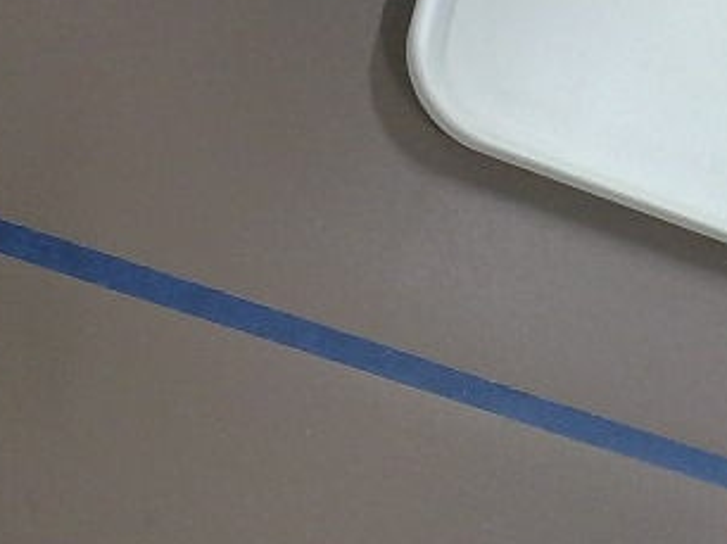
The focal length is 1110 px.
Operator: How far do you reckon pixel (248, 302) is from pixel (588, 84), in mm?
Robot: 143 mm.
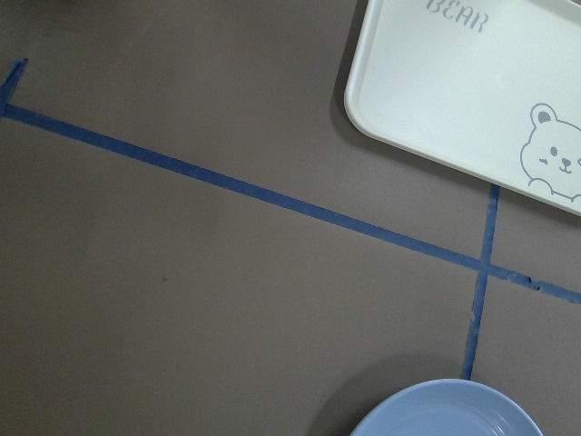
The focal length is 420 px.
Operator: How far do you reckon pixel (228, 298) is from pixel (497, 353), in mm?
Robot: 233 mm.
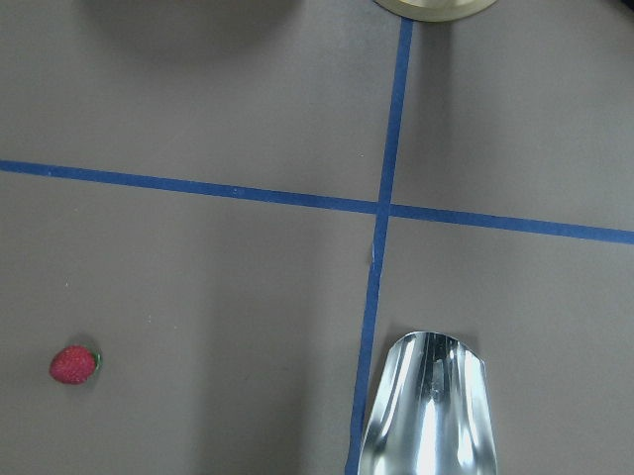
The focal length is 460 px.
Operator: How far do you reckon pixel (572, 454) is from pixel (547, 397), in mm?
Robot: 47 mm.
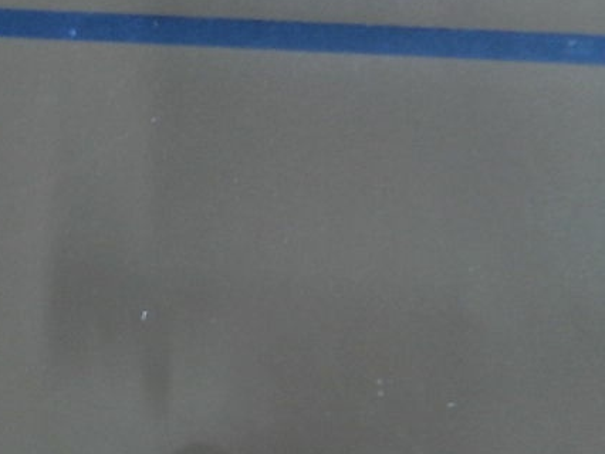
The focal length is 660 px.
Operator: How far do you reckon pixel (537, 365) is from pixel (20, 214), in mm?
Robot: 174 mm.
